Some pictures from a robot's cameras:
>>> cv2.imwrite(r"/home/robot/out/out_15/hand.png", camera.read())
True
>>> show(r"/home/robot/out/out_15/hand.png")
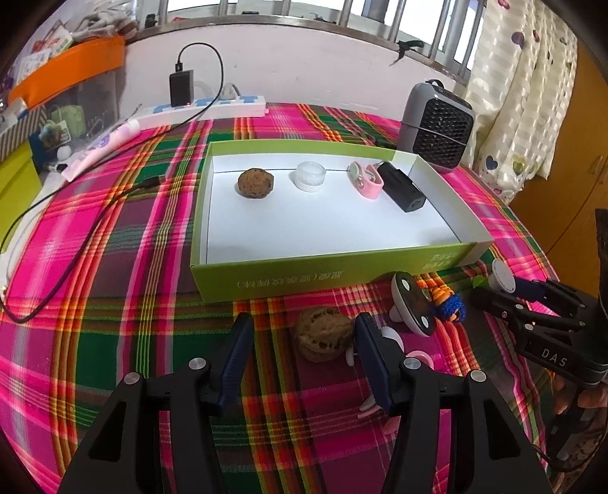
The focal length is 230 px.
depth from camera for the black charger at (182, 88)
27.7 cm
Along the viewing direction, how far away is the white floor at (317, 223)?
18.5 cm
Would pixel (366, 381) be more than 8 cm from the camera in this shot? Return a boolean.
true
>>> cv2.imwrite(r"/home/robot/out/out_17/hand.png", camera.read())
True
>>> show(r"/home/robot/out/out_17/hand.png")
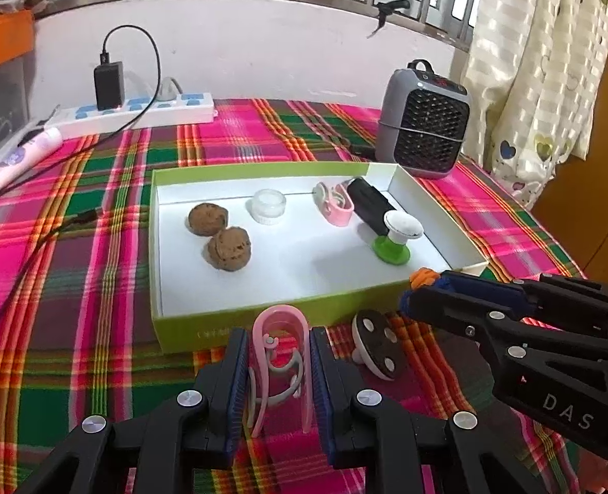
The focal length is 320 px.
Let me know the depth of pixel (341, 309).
18.4 cm
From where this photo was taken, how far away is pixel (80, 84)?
41.7 cm
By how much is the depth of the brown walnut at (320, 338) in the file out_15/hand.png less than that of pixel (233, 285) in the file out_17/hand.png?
10.3 cm
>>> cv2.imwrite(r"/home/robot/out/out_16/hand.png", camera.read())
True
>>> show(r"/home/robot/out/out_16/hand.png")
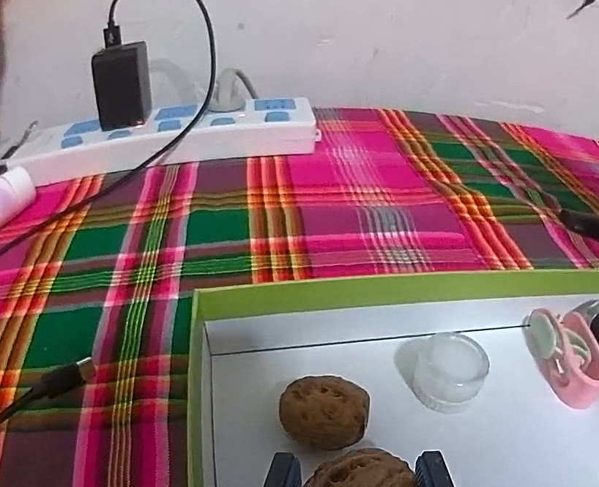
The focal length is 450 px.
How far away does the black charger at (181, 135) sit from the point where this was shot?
32.3 cm
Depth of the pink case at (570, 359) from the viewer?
15.6 cm
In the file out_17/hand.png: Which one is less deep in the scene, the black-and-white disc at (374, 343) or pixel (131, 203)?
the black-and-white disc at (374, 343)
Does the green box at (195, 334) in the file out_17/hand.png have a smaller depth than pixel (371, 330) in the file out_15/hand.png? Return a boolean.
false
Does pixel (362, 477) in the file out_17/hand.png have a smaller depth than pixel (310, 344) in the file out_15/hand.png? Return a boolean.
false
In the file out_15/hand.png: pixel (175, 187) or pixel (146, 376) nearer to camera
pixel (146, 376)
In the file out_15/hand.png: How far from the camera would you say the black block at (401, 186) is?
21.5 cm
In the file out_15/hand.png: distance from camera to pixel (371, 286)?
15.4 cm
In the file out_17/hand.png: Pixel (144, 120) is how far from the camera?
36.7 cm
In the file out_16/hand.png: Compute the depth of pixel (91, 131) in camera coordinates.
34.3 cm
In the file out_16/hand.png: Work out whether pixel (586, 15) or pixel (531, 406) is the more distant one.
pixel (586, 15)
